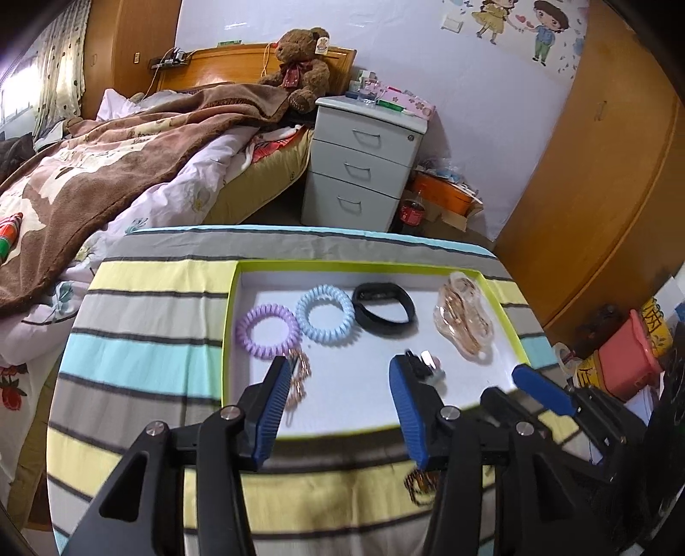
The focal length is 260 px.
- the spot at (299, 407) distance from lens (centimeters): 18
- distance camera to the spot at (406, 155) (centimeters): 82
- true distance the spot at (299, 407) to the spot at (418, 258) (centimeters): 24
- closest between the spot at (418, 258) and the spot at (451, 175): spot at (418, 258)
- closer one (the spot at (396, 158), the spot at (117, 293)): spot at (117, 293)
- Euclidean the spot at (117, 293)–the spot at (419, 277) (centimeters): 33
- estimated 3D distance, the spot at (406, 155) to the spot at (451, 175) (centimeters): 45
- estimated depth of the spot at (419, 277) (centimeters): 28
